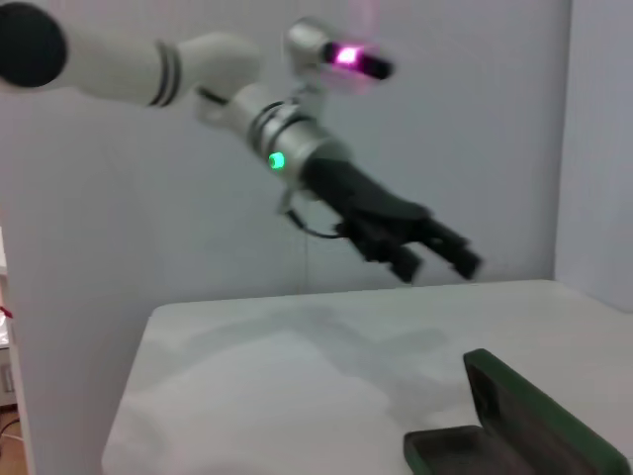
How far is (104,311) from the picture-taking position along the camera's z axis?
82.5cm

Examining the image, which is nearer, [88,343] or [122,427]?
[122,427]

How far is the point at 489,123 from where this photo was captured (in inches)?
34.09

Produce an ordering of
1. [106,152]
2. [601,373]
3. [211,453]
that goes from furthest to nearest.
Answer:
[106,152] → [601,373] → [211,453]

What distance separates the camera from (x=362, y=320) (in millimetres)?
760

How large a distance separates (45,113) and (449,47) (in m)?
0.529

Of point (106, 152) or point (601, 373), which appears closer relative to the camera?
point (601, 373)

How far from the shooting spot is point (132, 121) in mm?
768

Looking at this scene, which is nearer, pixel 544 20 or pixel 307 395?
pixel 307 395

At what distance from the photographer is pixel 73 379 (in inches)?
33.09

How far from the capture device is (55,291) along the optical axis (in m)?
0.804

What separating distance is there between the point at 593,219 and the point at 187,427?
0.600 m

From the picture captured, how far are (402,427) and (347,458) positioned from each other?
0.223 ft

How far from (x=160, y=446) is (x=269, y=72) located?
19.20 inches

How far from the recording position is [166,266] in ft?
2.715

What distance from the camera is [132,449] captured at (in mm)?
479

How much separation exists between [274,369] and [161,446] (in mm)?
159

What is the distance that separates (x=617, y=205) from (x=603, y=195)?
0.029 meters

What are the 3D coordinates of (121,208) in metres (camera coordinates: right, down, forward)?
(-0.267, -0.041, 0.794)

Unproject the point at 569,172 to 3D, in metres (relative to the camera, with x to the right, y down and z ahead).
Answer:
(0.351, -0.095, 0.861)

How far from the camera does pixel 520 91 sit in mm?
863

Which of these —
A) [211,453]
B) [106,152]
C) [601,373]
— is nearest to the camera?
[211,453]

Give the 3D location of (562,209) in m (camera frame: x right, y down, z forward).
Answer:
(0.351, -0.044, 0.886)
